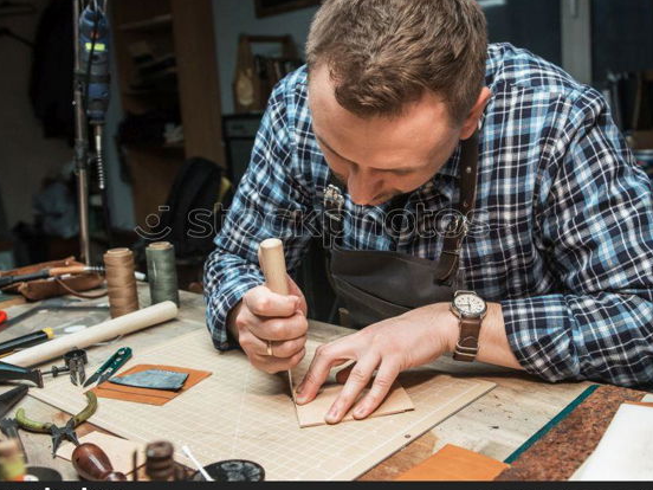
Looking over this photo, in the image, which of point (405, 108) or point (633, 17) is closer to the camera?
point (405, 108)

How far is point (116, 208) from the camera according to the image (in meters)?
5.74

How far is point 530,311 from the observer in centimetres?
114

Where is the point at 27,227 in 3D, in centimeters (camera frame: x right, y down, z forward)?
(-243, -14, 544)

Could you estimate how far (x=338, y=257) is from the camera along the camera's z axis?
4.84ft

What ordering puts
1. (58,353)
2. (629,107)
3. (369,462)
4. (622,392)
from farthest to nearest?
(629,107), (58,353), (622,392), (369,462)

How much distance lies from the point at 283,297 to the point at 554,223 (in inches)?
21.8

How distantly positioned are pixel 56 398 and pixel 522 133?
96 centimetres

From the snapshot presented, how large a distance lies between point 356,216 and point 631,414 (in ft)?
2.34

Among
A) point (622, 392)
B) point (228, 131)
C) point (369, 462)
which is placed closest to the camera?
point (369, 462)

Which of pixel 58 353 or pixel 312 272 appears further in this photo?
pixel 312 272

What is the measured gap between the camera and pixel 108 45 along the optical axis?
1.75 m

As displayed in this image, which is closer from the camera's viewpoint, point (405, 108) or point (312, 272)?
point (405, 108)

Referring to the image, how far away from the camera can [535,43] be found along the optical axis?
350 centimetres

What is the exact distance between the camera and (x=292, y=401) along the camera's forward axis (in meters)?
1.07

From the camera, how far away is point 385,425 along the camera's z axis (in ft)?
3.18

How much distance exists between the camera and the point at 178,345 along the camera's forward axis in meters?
1.36

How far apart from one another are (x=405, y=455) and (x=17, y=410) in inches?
25.0

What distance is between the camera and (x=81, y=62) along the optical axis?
1724mm

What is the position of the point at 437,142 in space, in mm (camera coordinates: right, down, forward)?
(169, -156, 1029)

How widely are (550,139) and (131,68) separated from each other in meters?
4.39

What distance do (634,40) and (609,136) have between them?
2335mm

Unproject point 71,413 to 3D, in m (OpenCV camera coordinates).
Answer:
(-0.40, 0.27, 1.06)
